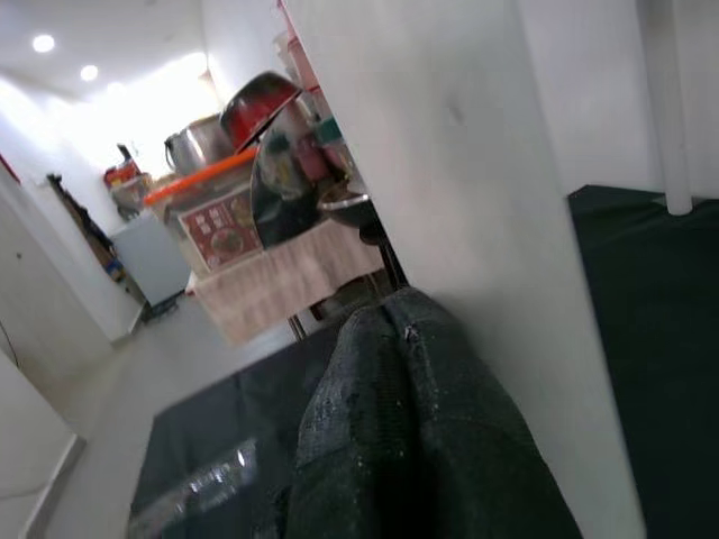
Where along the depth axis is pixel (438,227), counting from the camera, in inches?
approx. 3.5 in

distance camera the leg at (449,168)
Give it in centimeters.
approx. 8.2 cm

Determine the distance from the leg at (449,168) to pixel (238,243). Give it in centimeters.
approx. 110.3 cm

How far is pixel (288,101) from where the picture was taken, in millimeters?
approx. 1116 mm

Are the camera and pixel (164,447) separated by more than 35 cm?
yes

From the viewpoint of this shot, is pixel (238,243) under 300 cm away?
yes

